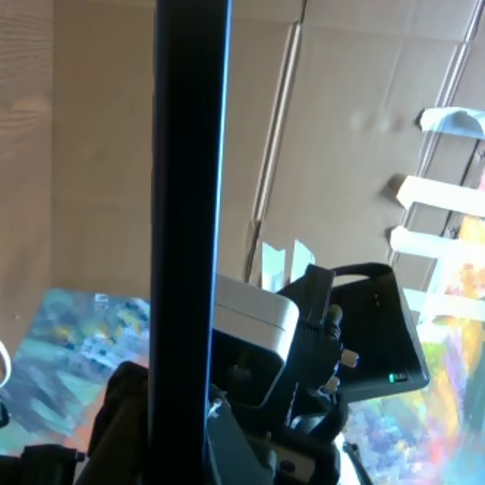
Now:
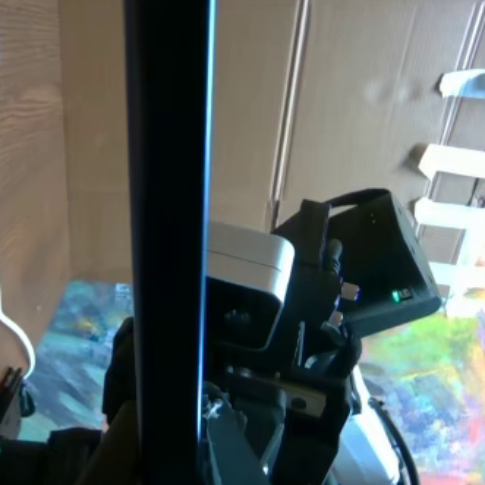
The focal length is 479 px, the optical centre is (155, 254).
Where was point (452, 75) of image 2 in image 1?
[432, 111]
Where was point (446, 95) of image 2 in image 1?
[425, 130]
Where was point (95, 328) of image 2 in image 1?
[72, 337]
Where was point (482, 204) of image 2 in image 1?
[454, 235]
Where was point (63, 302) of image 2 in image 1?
[41, 309]
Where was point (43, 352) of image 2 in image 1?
[18, 358]
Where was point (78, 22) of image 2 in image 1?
[72, 33]
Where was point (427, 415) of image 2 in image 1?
[391, 435]
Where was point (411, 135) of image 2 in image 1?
[390, 165]
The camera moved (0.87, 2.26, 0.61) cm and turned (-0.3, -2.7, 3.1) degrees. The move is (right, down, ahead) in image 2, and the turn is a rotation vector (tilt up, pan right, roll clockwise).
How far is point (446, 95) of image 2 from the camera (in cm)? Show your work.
In image 1: (425, 130)
Lens distortion: small
With the camera's turn undone = (425, 130) rotated by (0.3, 2.7, -3.1) degrees = (449, 108)
Parallax in y = 108 − 95 = 13 px
Pixels from centre = 108 − 254 = -146 px
Depth = (focal length × move down − pixels from centre × move ahead) ÷ parallax = (479 × 2.26 − (-146) × 0.61) ÷ 13 = (1082.54 − (-89.06)) ÷ 13 = 1171.6 ÷ 13 = 90.1 cm
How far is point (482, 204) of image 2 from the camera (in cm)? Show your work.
In image 1: (454, 235)
Lens distortion: too large to triangulate
Depth ≈ 99.4 cm
